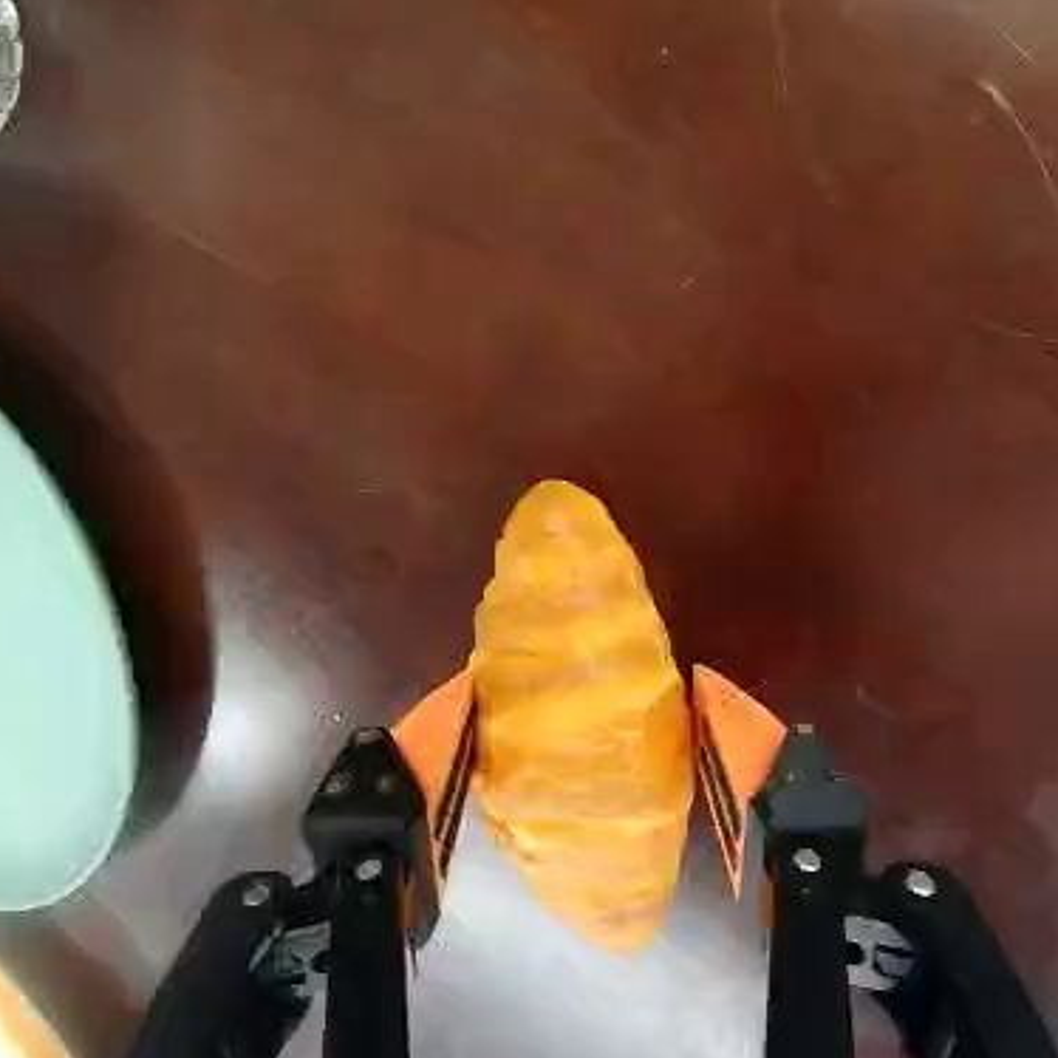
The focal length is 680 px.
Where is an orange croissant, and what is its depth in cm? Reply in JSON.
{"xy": [578, 686], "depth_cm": 16.5}
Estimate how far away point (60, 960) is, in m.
0.314
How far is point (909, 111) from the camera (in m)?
0.147
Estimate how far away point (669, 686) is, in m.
0.171
